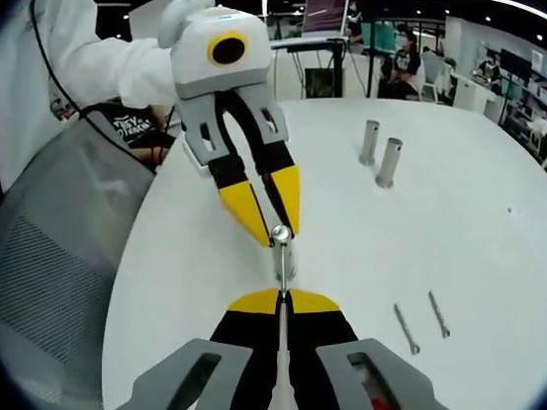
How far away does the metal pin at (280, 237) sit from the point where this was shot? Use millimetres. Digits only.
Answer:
135
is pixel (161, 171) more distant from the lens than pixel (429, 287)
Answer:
Yes
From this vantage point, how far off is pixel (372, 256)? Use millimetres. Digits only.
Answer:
184
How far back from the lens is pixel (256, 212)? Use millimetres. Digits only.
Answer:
134
